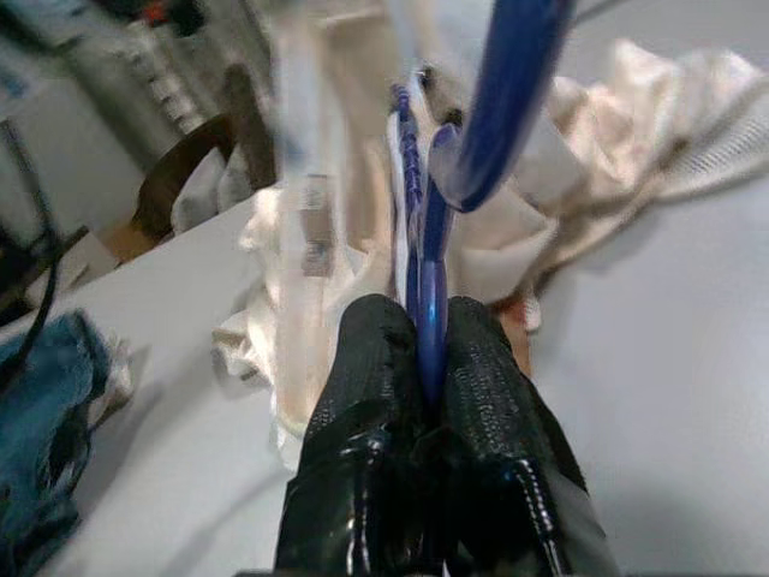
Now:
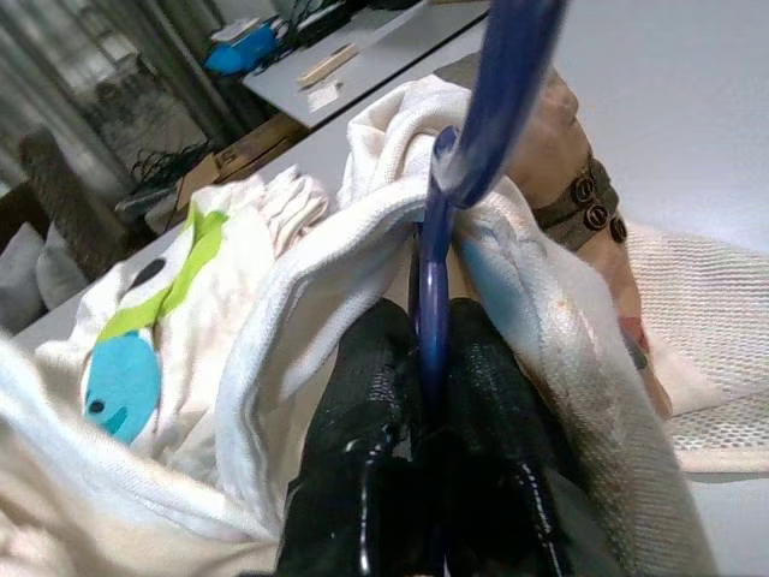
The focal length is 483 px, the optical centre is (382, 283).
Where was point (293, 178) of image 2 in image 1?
hidden
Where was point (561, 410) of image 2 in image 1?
on the gripper
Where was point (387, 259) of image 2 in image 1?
moved
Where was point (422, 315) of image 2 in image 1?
on the gripper
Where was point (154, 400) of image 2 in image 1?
hidden
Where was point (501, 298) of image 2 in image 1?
moved
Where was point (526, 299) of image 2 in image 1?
moved
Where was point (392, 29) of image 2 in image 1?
out of view
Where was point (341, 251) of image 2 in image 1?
moved
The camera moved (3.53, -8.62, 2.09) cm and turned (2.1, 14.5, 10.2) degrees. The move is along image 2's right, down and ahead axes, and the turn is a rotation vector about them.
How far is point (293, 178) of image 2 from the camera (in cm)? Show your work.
In image 1: hidden, so can't triangulate
Estimated depth: about 58.9 cm
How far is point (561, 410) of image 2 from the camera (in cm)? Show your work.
In image 1: it moves with the camera, so can't triangulate
Estimated depth: about 6.9 cm
